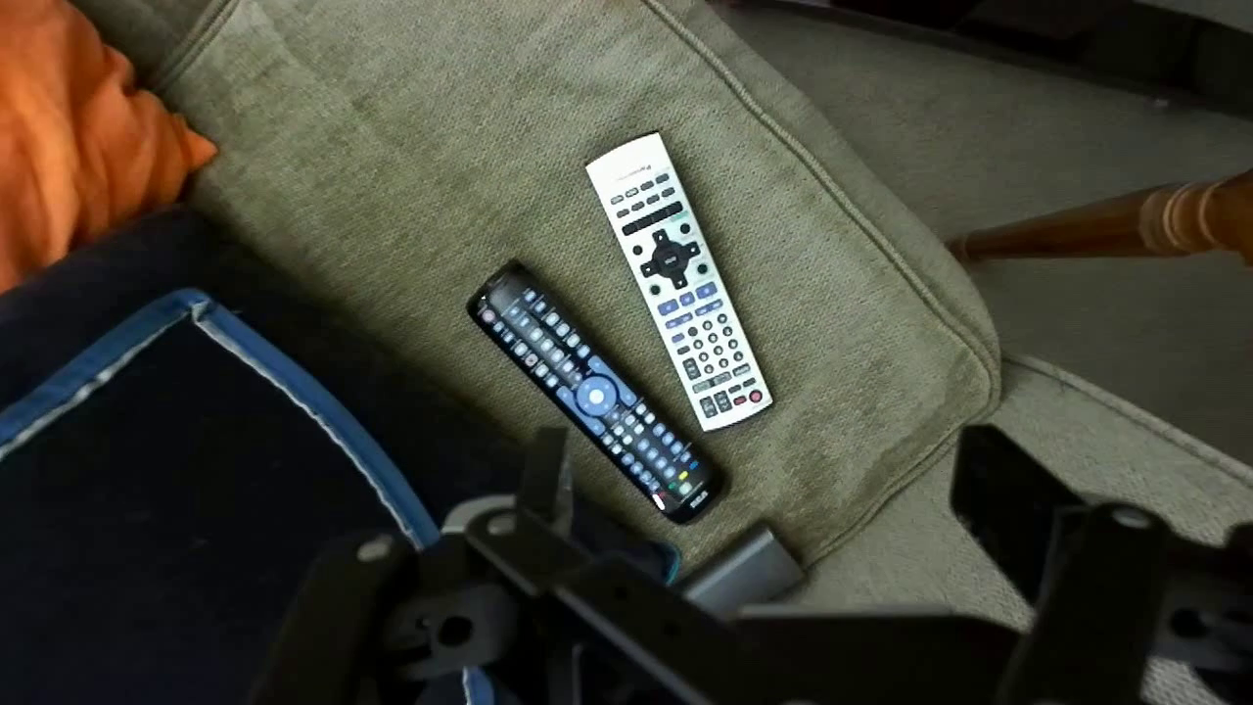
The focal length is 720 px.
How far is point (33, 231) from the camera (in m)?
0.41
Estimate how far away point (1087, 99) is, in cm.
86.0
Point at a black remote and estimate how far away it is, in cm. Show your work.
Location: (520, 316)
Endpoints: (487, 282), (707, 507)
Apparent span = √((707 - 487)² + (507 - 282)²) = 315 px
Actual span ≈ 20.5 cm
Distance from the camera = focal length · actual span / apparent span = 720 · 20.5 / 315 = 46.9 cm
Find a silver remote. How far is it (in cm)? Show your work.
Location: (632, 174)
Endpoints: (620, 146), (739, 420)
Apparent span = √((739 - 620)² + (420 - 146)²) = 299 px
Actual span ≈ 19.0 cm
Distance from the camera = focal length · actual span / apparent span = 720 · 19.0 / 299 = 45.8 cm
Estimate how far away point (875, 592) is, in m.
0.44
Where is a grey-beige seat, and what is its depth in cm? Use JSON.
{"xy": [406, 118], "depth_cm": 47.1}
